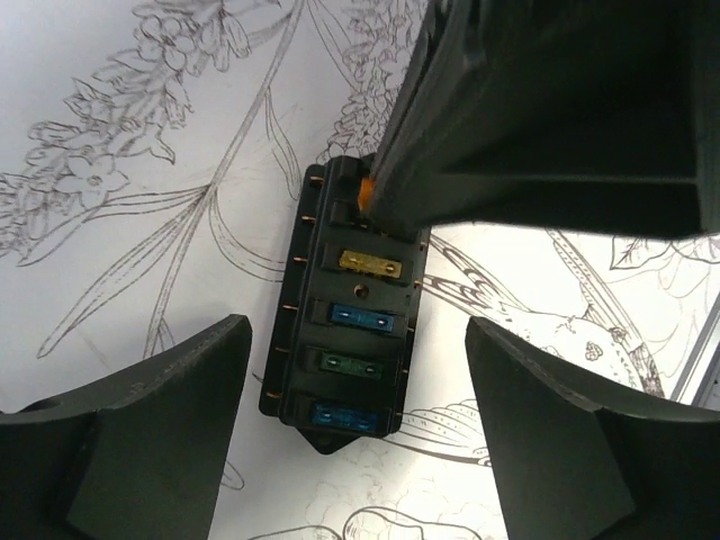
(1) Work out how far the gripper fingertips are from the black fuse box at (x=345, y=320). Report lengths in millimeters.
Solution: Something like 12 mm.
